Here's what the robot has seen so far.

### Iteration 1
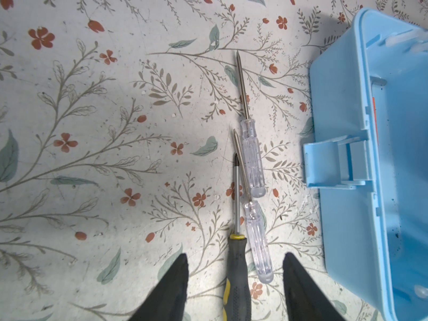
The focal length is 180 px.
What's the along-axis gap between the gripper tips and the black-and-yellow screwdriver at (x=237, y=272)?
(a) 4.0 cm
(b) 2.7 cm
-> a
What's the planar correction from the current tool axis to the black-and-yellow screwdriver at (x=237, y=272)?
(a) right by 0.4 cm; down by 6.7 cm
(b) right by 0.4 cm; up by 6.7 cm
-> a

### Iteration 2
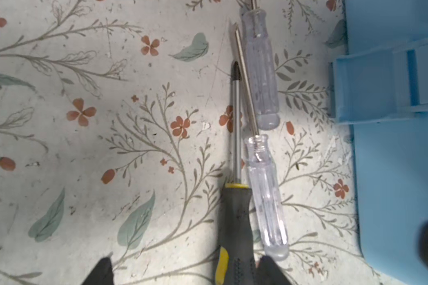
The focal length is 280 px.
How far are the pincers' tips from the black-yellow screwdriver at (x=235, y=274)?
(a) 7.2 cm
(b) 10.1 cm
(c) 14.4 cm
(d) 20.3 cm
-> a
